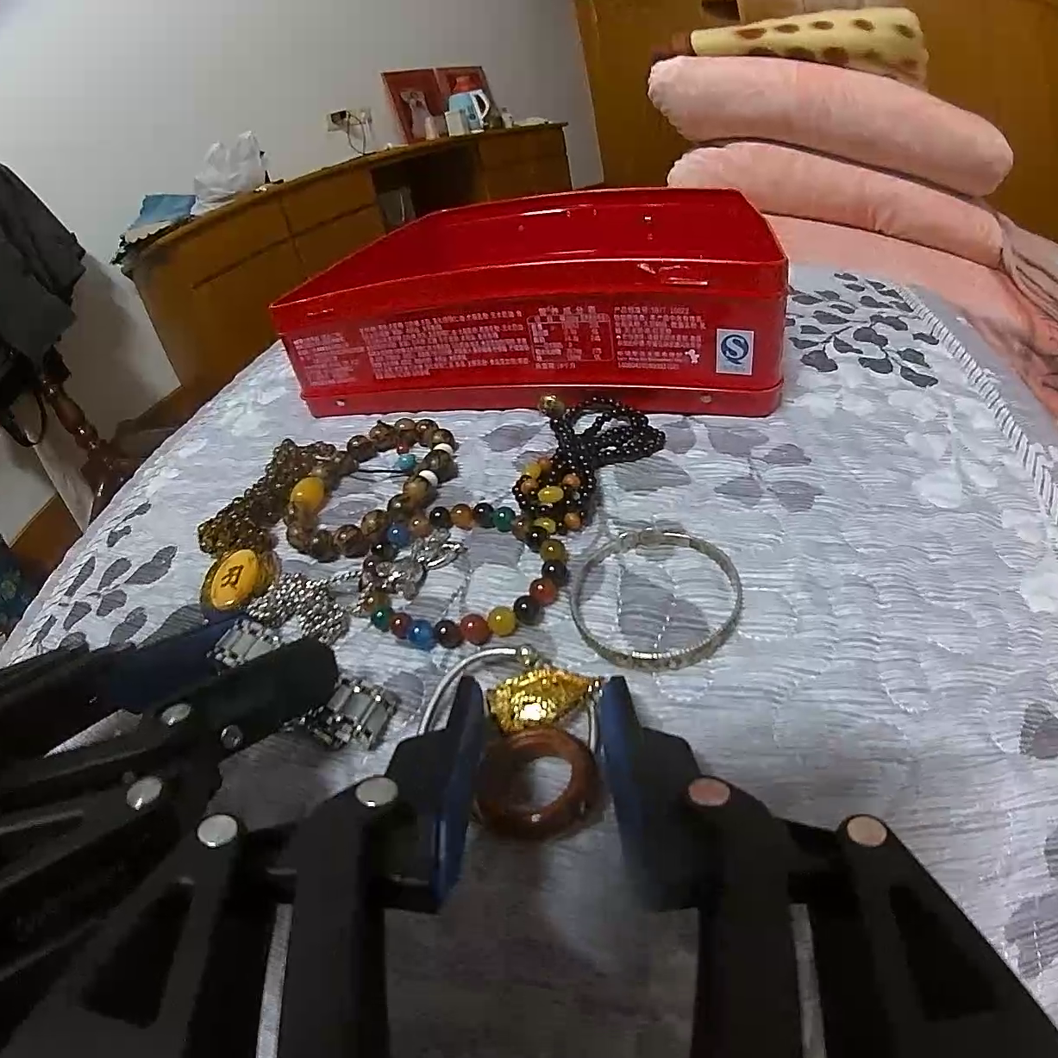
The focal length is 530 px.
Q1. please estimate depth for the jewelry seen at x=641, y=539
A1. 6.6 inches

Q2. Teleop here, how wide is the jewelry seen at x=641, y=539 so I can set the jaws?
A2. 2.0 inches

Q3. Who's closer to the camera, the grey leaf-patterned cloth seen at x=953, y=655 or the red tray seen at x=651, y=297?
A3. The grey leaf-patterned cloth

